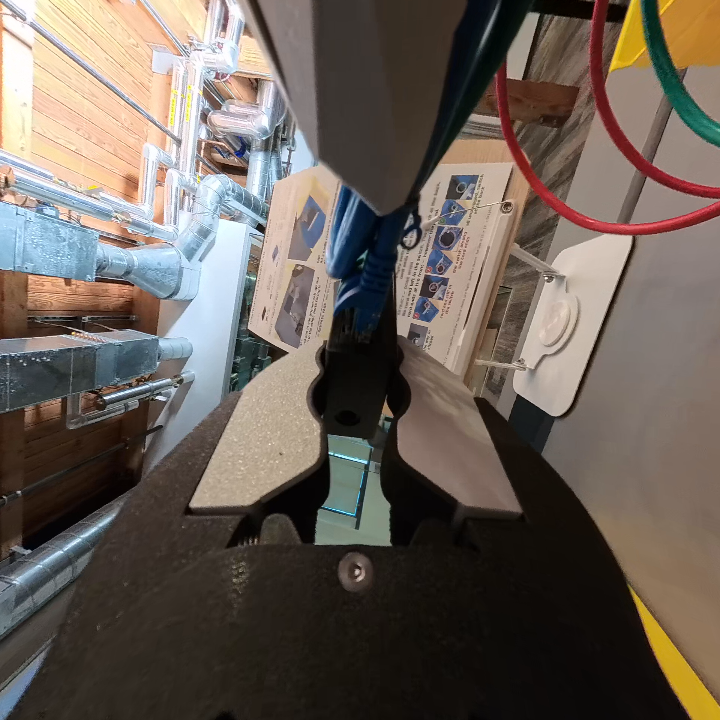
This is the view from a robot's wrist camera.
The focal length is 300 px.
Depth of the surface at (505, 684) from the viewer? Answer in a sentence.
From the lens, the surface at (505, 684) is about 39mm away.
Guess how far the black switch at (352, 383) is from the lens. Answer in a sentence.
Along the camera's viewing axis, the black switch at (352, 383) is 109mm out.
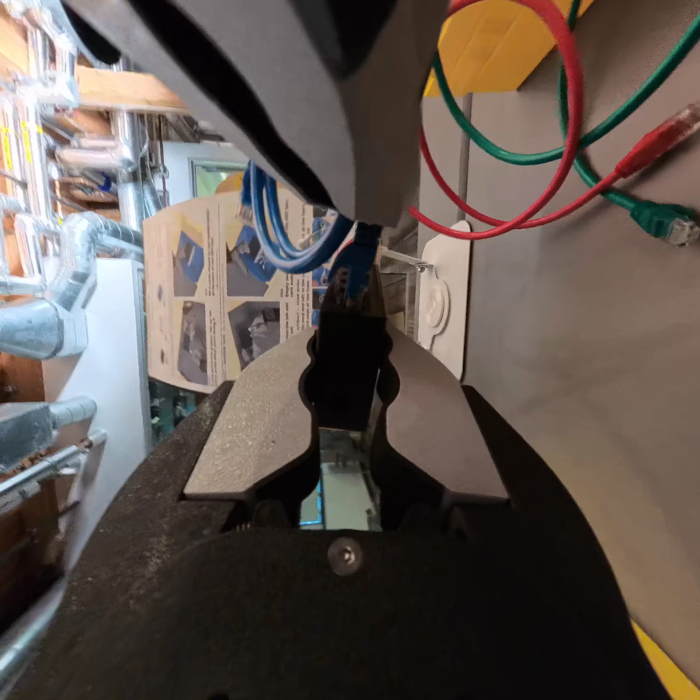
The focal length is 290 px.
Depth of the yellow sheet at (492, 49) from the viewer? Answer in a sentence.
From the lens, the yellow sheet at (492, 49) is about 242mm away.
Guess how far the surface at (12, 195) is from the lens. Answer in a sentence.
Along the camera's viewing axis, the surface at (12, 195) is 2171mm out.
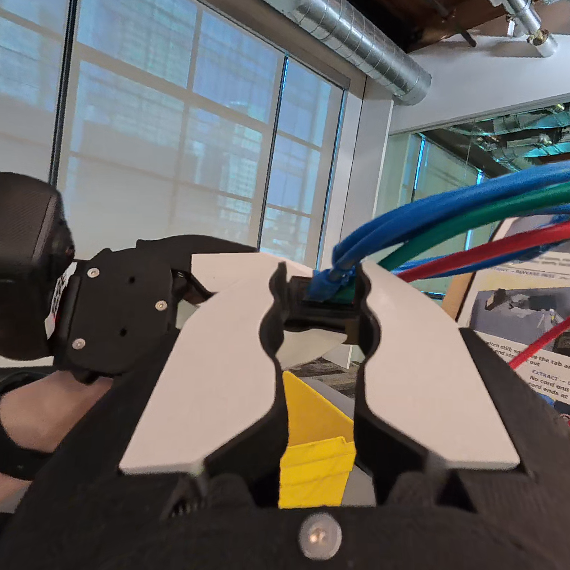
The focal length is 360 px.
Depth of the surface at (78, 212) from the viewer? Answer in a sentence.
From the lens, the surface at (78, 212) is about 2604mm away.
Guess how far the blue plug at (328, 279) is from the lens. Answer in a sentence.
Along the camera's viewing axis, the blue plug at (328, 279) is 166mm out.
